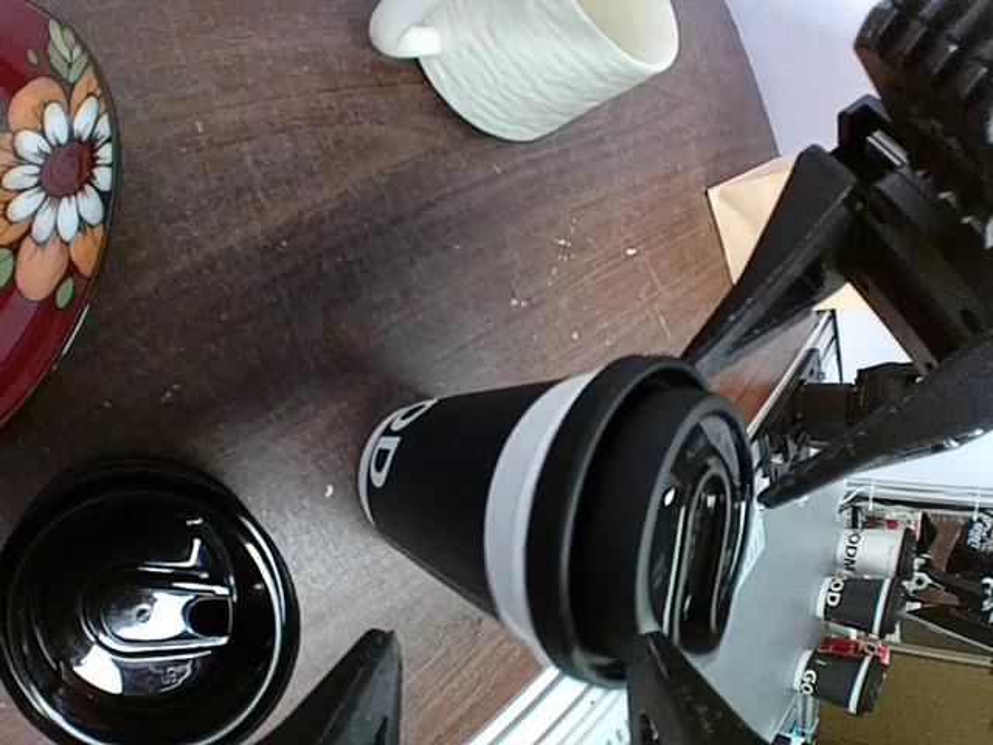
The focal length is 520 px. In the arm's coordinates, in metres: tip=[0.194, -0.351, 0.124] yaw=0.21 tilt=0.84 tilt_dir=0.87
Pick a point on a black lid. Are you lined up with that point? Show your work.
Black lid: at (149, 624)
Going straight down, the gripper lands at: (311, 540)
Error right in the image ≈ -0.065 m
Error up in the image ≈ -0.015 m
Image right, in the arm's axes = (cos(yaw), sin(yaw)) = (cos(0.21), sin(0.21)) = (0.978, 0.208)
Image up, in the arm's axes = (-sin(yaw), cos(yaw)) = (-0.208, 0.978)
Move = error right × image right + error up × image up = -0.065 × (0.978, 0.208) + (-0.015) × (-0.208, 0.978) = (-0.060, -0.028) m
Target = tip + move = (0.194, -0.351) + (-0.060, -0.028) = (0.134, -0.379) m
Length of the move = √((-0.060)² + (-0.028)²) = 0.066 m
Lined up (within 0.02 m)? 0.066 ≥ 0.02, so no
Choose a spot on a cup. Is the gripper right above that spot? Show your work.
Cup: at (522, 65)
Going straight down, the gripper lands at: (311, 540)
Error right in the image ≈ 0.055 m
Error up in the image ≈ 0.187 m
Image right, in the arm's axes = (cos(yaw), sin(yaw)) = (cos(0.21), sin(0.21)) = (0.978, 0.208)
Image up, in the arm's axes = (-sin(yaw), cos(yaw)) = (-0.208, 0.978)
Move = error right × image right + error up × image up = 0.055 × (0.978, 0.208) + 0.187 × (-0.208, 0.978) = (0.015, 0.194) m
Target = tip + move = (0.194, -0.351) + (0.015, 0.194) = (0.209, -0.157) m
Length of the move = √(0.015² + 0.194²) = 0.195 m
Lined up (within 0.02 m)? 0.195 ≥ 0.02, so no
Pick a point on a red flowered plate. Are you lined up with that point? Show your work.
Red flowered plate: at (78, 210)
Going straight down, the gripper lands at: (311, 540)
Error right in the image ≈ -0.090 m
Error up in the image ≈ 0.107 m
Image right, in the arm's axes = (cos(yaw), sin(yaw)) = (cos(0.21), sin(0.21)) = (0.978, 0.208)
Image up, in the arm's axes = (-sin(yaw), cos(yaw)) = (-0.208, 0.978)
Move = error right × image right + error up × image up = -0.090 × (0.978, 0.208) + 0.107 × (-0.208, 0.978) = (-0.110, 0.086) m
Target = tip + move = (0.194, -0.351) + (-0.110, 0.086) = (0.084, -0.265) m
Length of the move = √((-0.110)² + 0.086²) = 0.140 m
Lined up (within 0.02 m)? 0.140 ≥ 0.02, so no
